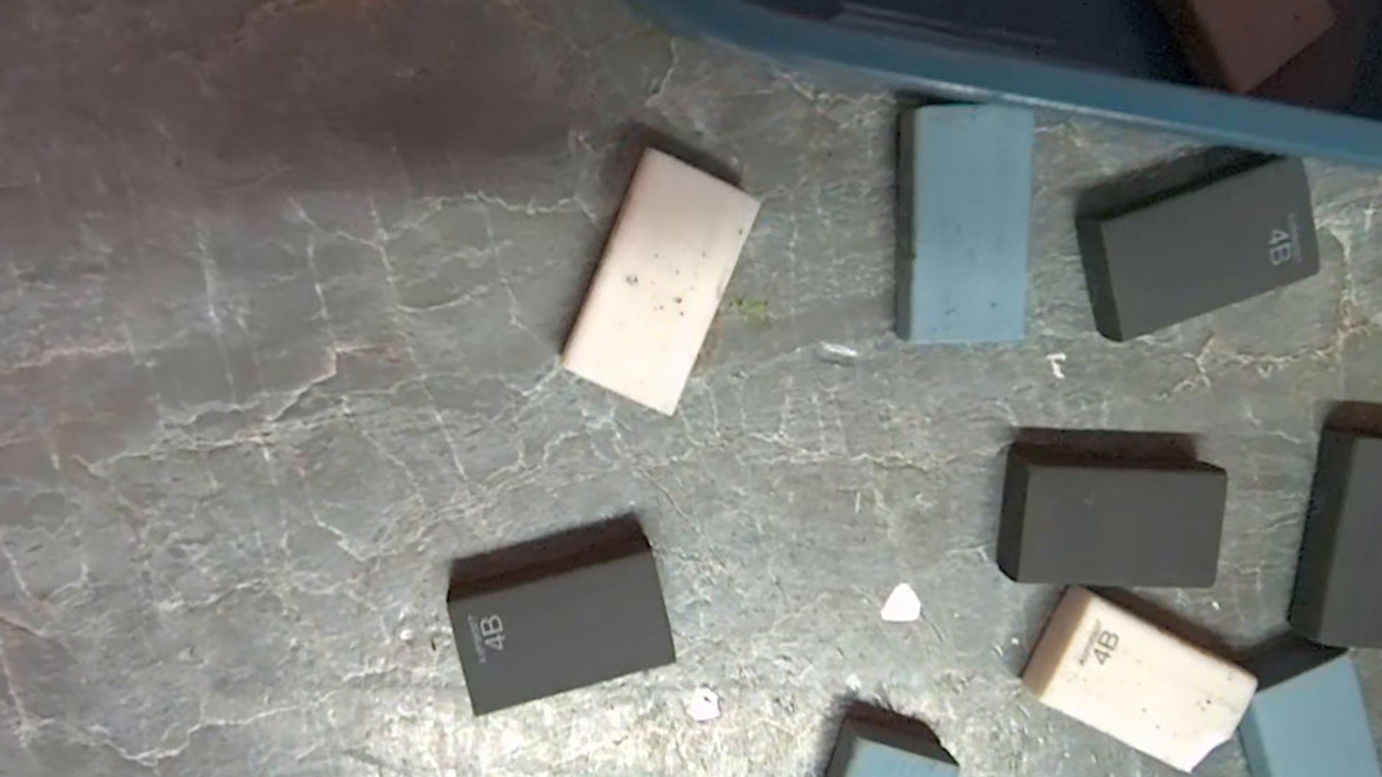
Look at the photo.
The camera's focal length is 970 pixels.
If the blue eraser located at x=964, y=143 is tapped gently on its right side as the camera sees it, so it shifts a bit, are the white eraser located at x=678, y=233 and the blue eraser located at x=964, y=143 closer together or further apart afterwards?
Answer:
closer together
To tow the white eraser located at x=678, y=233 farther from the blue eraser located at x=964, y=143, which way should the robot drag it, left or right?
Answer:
left
